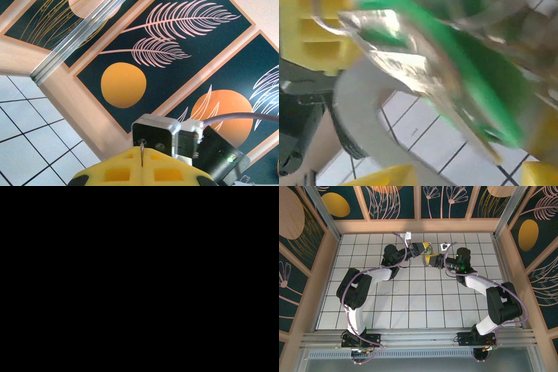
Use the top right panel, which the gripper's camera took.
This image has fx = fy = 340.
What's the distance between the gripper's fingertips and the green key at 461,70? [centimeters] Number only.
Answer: 3.8
